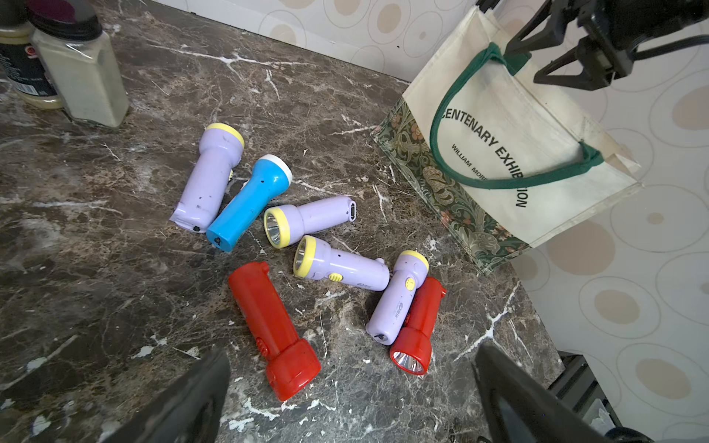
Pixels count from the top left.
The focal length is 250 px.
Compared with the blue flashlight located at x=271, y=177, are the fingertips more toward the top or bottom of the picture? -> Bottom
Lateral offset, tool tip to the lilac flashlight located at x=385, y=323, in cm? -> Right 4.0 centimetres
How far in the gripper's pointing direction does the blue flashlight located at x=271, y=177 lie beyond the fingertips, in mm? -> 223 millimetres
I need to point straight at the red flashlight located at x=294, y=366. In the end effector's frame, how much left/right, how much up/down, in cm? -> Left 5.1 centimetres and down 12.0 centimetres
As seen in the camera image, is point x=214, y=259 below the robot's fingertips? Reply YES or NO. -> NO
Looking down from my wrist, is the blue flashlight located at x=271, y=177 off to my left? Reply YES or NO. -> YES
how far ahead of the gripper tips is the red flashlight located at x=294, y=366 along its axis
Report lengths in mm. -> 80 millimetres
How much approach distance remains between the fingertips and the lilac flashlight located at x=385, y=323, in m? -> 0.144 metres
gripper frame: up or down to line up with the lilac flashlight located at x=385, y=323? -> Down
